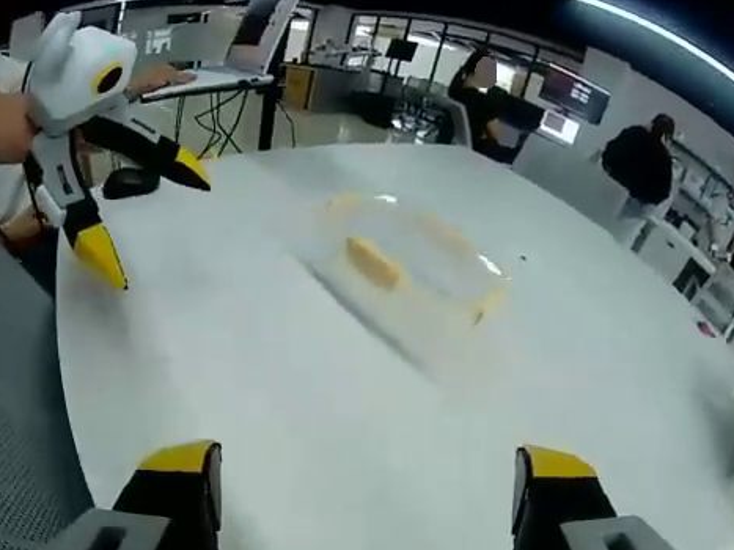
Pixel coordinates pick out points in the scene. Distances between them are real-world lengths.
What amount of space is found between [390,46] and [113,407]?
512.5cm

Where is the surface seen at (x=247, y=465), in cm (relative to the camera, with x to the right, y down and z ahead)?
(-7.7, 12.2, 17.7)

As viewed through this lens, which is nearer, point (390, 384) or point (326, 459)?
point (326, 459)

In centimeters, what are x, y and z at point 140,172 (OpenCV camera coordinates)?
(-35.2, -16.5, 41.2)

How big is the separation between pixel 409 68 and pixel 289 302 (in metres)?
5.997

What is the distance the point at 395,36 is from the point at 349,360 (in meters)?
6.300

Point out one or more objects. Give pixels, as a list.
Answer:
- container (409,267)

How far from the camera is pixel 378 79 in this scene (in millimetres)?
4614

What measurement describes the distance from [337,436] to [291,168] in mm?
485

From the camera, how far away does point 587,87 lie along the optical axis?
81.23 inches

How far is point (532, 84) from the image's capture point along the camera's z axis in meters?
4.227

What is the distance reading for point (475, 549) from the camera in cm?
15.4

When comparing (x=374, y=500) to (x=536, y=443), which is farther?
(x=536, y=443)

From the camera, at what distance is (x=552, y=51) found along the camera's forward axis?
3793mm

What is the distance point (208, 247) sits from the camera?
1.120 ft

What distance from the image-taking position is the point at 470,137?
1.838 m

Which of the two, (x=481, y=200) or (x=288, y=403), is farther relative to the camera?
(x=481, y=200)

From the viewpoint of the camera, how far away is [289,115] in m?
4.066
